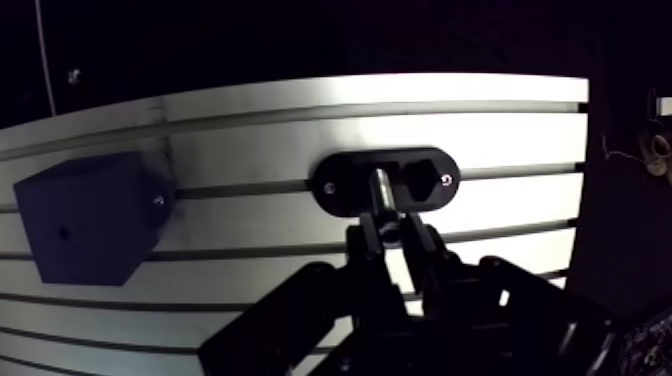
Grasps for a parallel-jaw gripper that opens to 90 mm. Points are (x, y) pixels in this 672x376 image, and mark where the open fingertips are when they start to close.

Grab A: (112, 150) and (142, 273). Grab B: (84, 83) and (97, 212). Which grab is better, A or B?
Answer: A

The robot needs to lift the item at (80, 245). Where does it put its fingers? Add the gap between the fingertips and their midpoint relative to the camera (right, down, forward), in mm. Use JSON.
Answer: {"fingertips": [[89, 153], [143, 271]], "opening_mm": 90, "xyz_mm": [-140, 15, 234]}

